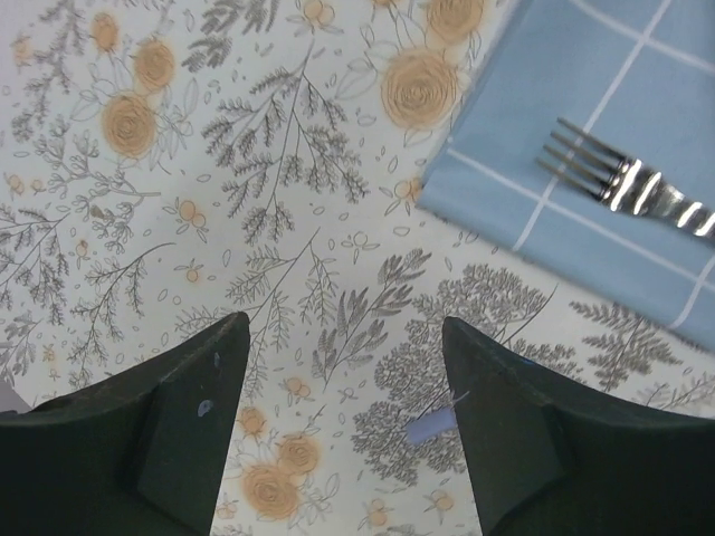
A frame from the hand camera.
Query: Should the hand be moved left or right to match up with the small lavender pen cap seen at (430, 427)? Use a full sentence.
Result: To reach the small lavender pen cap seen at (430, 427), the hand has to go right.
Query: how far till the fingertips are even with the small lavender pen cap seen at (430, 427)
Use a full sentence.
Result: Looking down the gripper's axis, the fingertips are behind the small lavender pen cap seen at (430, 427) by 0.016 m.
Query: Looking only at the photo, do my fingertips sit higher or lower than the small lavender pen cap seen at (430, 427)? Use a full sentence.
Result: The fingertips are higher in the photo.
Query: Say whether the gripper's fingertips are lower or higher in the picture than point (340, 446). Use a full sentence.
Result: In the picture, the gripper's fingertips appear higher than point (340, 446).
